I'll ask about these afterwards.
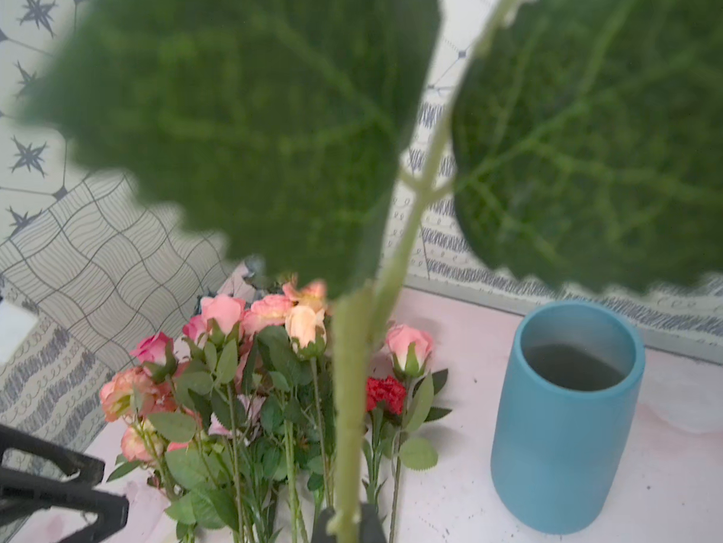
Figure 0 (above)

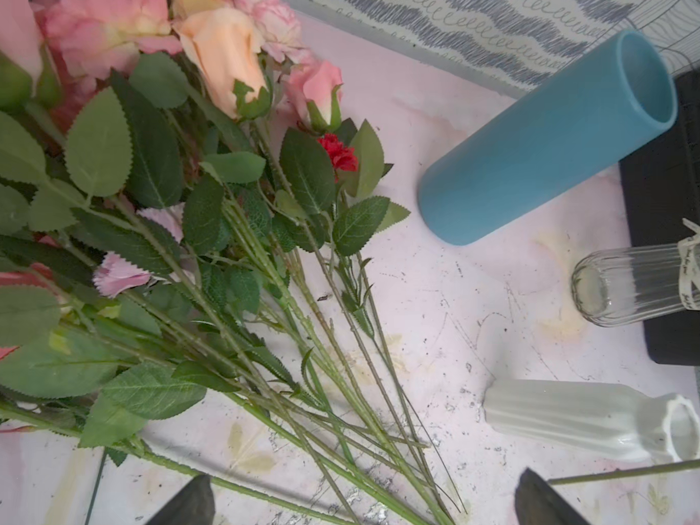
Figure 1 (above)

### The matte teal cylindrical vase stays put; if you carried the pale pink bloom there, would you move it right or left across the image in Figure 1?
right

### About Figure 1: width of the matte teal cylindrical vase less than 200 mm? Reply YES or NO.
YES

